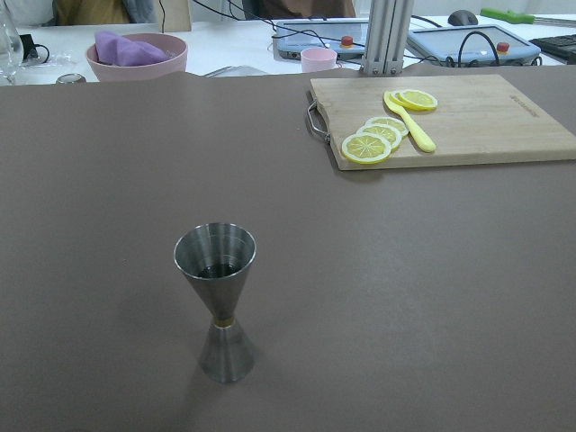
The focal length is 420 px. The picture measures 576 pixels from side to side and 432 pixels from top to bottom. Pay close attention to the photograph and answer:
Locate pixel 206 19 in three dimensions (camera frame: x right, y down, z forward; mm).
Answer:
(-258, -627, 1316)

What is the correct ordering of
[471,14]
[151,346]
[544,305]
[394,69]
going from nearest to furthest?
[151,346] < [544,305] < [394,69] < [471,14]

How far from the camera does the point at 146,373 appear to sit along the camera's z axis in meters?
0.306

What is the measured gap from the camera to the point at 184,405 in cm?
28.9

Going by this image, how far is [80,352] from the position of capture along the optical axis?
1.039ft

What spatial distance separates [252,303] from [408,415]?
0.146 metres

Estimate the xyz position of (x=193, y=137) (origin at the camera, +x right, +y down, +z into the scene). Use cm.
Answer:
(-12.7, -10.9, 56.2)

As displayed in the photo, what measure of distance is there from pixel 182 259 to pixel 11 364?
17.4 cm

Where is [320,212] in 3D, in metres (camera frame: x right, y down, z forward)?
(0.035, -0.006, 0.448)

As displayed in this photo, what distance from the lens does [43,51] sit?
103.1 centimetres

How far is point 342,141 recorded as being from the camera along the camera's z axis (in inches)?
20.68

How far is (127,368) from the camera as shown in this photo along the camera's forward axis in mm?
308

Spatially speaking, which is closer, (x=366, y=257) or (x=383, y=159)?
(x=366, y=257)

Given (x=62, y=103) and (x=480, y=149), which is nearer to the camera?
(x=480, y=149)

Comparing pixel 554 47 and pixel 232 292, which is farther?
pixel 554 47

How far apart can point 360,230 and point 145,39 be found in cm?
72.1

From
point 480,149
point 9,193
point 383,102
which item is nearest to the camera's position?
point 9,193

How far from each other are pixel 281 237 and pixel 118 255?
0.156 meters

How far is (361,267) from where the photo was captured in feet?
1.279

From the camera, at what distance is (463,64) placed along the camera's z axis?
999 mm

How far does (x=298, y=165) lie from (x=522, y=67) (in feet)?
1.784

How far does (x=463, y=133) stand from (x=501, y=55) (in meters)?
0.624

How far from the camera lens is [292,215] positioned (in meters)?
0.443
